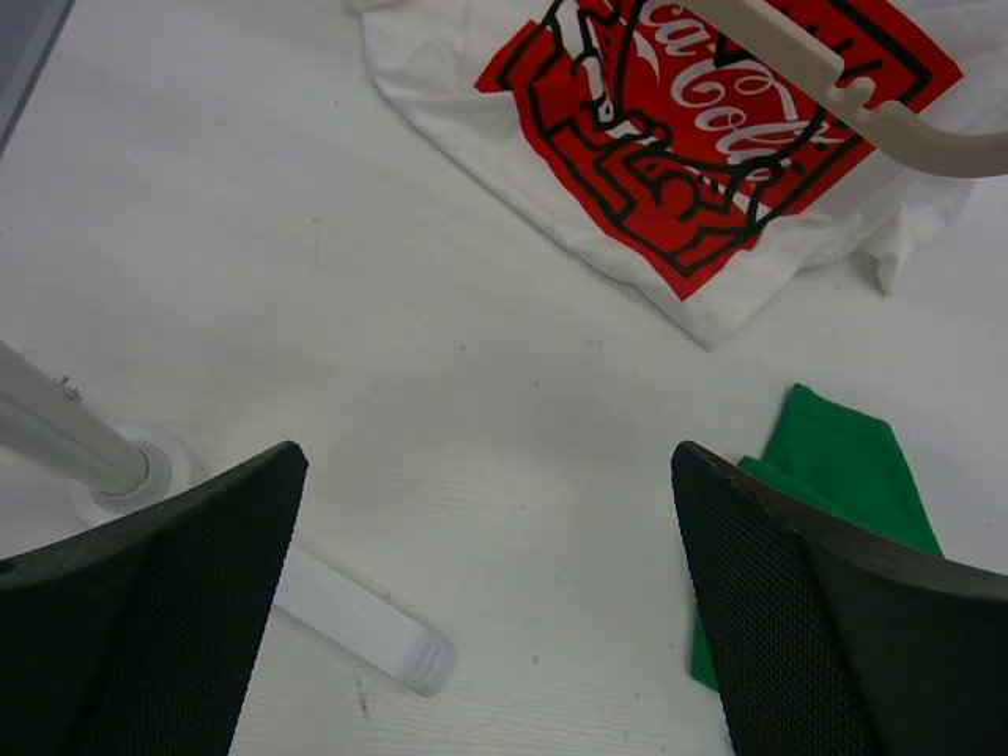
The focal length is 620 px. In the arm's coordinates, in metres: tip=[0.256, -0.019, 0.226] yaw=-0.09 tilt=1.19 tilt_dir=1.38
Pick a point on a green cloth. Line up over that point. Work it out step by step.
Green cloth: at (830, 455)
Going straight down, the gripper lands at: (400, 550)
Gap right in the image ~ 0.298 m
Gap up in the image ~ 0.069 m
Image right, in the arm's axes = (cos(yaw), sin(yaw)) = (cos(-0.09), sin(-0.09)) = (0.996, -0.090)
Image up, in the arm's axes = (-sin(yaw), cos(yaw)) = (0.090, 0.996)
Move = gap right * image right + gap up * image up = 0.298 * (0.996, -0.090) + 0.069 * (0.090, 0.996) = (0.303, 0.042) m
New position = tip + move = (0.256, -0.019) + (0.303, 0.042) = (0.559, 0.023) m
Distance to move = sqrt(0.303**2 + 0.042**2) = 0.306 m
Already lined up (within 0.02 m)? 0.306 >= 0.02, so no
